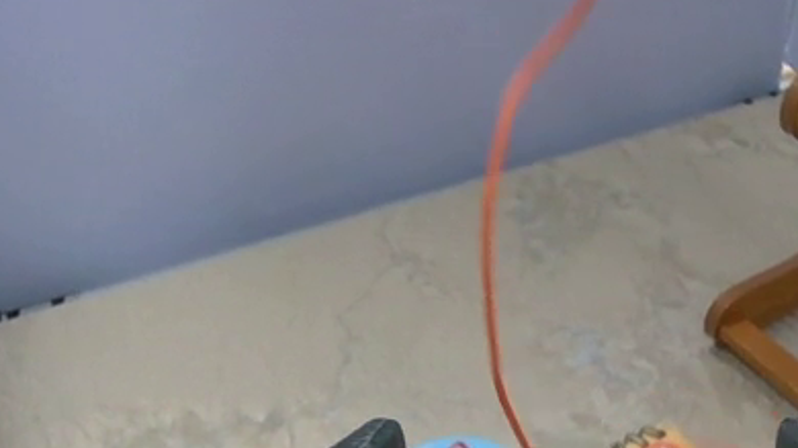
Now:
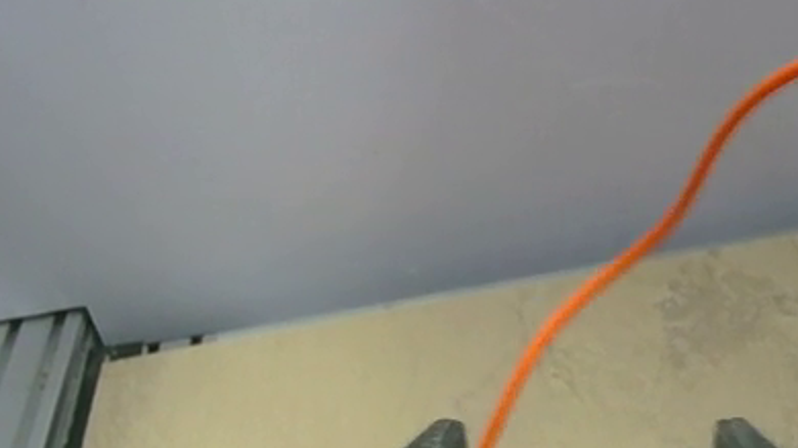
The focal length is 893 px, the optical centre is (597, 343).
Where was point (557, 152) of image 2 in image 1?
[395, 83]
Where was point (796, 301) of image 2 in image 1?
[631, 196]
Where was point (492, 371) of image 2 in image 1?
[366, 288]
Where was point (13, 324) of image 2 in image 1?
out of view
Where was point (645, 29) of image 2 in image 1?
out of view
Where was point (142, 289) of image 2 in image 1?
out of view
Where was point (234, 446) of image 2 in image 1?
[127, 386]
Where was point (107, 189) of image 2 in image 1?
out of view
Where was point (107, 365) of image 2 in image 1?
out of view
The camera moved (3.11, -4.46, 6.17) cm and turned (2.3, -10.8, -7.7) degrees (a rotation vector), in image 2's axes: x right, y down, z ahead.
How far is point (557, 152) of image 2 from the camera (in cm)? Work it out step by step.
Same point in image 1: (395, 83)
Lens distortion: small
Without the rotation = (395, 83) rotated by (-2.3, 10.8, 7.7) degrees = (600, 114)
Shift in x = 600 − 557 = 43 px
Pixels from centre = 600 − 597 = 3 px
Depth = (focal length × move right − pixels from centre × move ahead) ÷ shift = (893 × 3.11 − 3 × 6.17) ÷ 43 = (2777.23 − 18.51) ÷ 43 = 2758.72 ÷ 43 = 64.2 cm
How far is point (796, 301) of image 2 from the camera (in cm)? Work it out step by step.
Same point in image 1: (631, 196)
Lens distortion: small
Without the rotation = (631, 196) rotated by (-2.3, 10.8, 7.7) degrees = (819, 247)
Shift in y = 247 − 301 = -54 px
Pixels from centre = 247 − 343 = -96 px
Depth = (focal length × move down − pixels from centre × move ahead) ÷ shift = (893 × (-4.46) − (-96) × 6.17) ÷ (-54) = (-3982.78 − (-592.32)) ÷ (-54) = -3390.46 ÷ (-54) = 62.8 cm
